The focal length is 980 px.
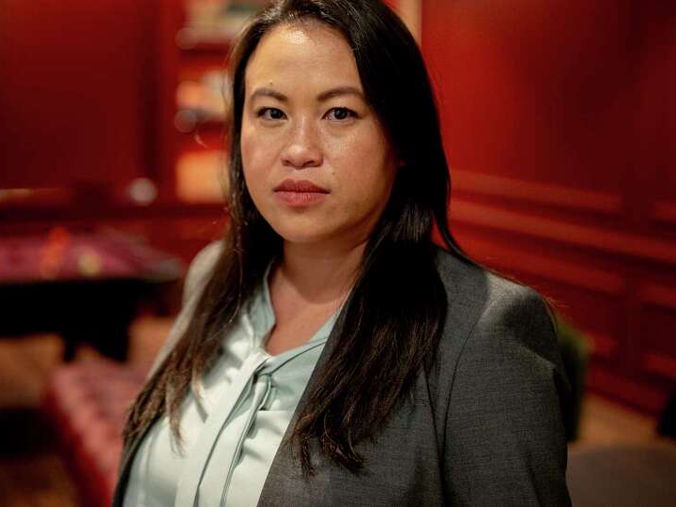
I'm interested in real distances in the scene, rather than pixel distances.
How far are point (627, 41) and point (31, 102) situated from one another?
3444 millimetres

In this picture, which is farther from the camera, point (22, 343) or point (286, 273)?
point (22, 343)

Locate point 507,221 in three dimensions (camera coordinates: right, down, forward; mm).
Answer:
(909, -174, 5294)

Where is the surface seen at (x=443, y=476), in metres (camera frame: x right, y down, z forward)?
(0.13, 0.27, 1.19)

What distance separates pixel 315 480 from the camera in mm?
1195

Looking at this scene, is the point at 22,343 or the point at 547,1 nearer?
the point at 547,1

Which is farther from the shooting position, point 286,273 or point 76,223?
point 76,223

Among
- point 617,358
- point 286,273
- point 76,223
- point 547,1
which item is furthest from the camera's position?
point 76,223

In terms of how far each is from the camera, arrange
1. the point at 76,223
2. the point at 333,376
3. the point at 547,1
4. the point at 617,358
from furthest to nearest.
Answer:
the point at 76,223
the point at 617,358
the point at 547,1
the point at 333,376

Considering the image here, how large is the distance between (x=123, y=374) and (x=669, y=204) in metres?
2.61

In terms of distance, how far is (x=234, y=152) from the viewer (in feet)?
5.09

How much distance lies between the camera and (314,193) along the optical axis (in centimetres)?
129

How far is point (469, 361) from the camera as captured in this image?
1.18 m

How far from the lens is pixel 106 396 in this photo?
2993mm

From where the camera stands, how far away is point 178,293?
172 inches

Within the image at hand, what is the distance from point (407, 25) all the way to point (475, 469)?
62 centimetres

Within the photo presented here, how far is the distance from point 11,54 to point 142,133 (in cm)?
92

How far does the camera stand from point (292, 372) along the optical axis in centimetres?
134

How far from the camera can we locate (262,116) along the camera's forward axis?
1333 mm

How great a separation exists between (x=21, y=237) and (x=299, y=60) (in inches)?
151

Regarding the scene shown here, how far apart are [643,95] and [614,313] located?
1.04 metres

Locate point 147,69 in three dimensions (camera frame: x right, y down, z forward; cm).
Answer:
(-120, -117, 618)

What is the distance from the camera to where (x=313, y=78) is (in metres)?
1.27
